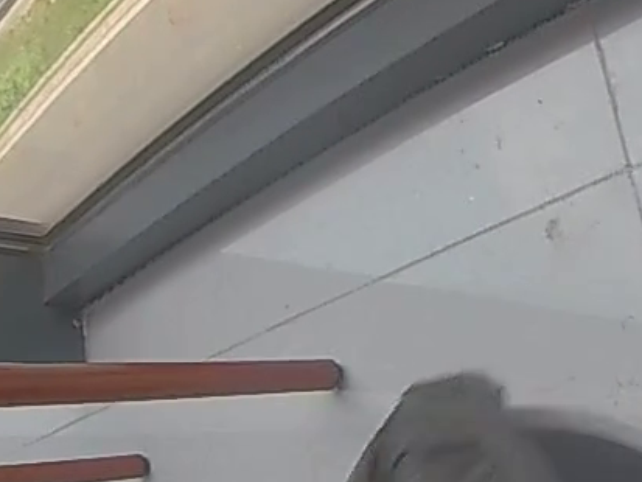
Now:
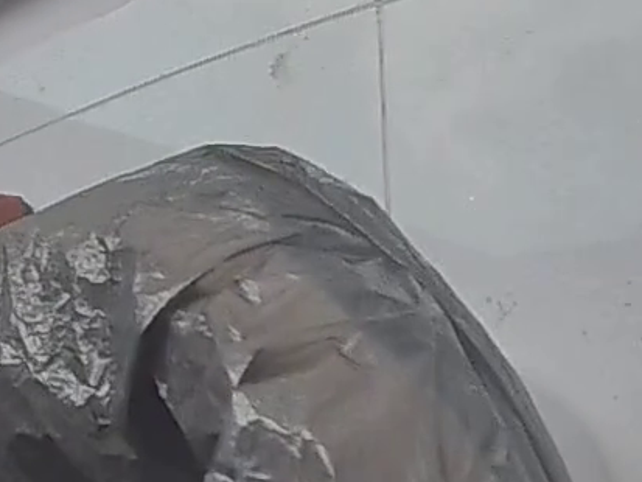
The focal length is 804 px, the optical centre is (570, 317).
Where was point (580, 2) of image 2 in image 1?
out of view
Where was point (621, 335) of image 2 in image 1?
out of view
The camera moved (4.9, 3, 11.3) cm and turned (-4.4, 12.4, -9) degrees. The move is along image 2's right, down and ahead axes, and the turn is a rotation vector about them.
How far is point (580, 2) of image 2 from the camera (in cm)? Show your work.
Match in image 1: out of view, so can't triangulate
Depth: about 38.9 cm
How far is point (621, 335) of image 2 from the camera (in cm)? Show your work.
Match in image 1: out of view, so can't triangulate
Depth: about 37.0 cm
